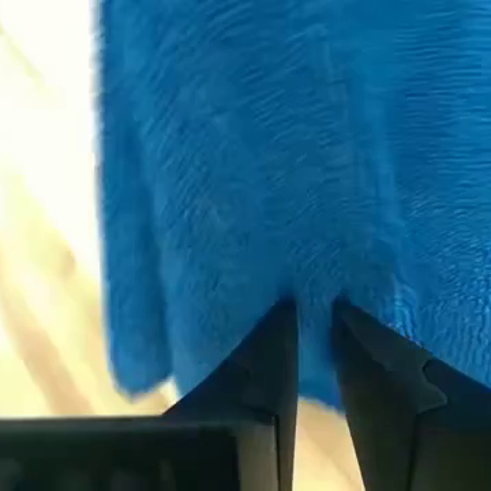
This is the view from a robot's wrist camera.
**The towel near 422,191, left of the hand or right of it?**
Pretty sure it's right.

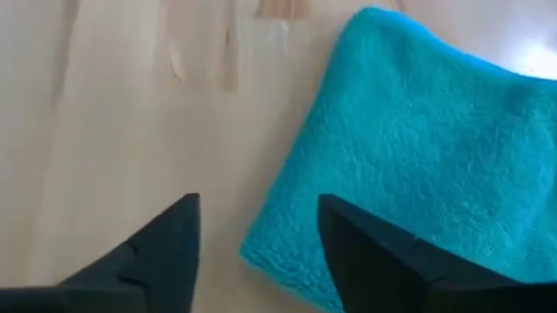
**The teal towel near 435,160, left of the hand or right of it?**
Pretty sure it's right.

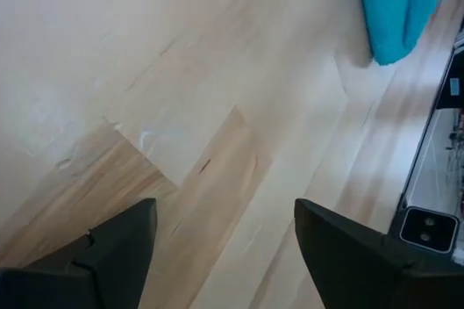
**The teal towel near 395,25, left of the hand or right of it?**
Pretty sure it's right.

